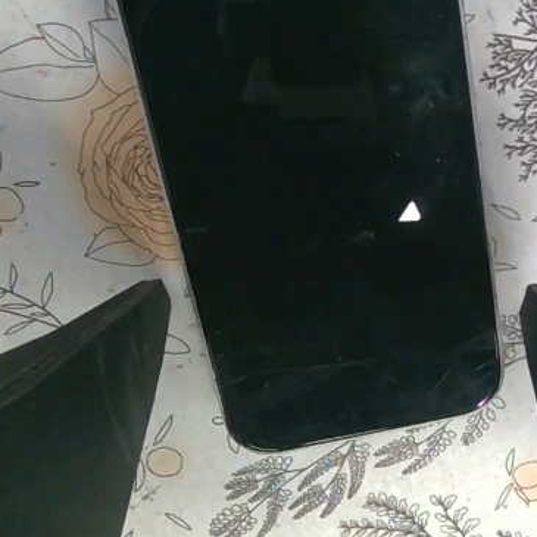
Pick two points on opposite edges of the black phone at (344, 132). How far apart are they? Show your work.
True size ≈ 6.9 cm
Edges: (159, 158), (471, 115)
Size in the image = √((471 − 159)² + (158 − 115)²) = 315 px
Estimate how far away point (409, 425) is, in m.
0.16
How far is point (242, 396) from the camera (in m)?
0.15
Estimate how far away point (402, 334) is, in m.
0.15
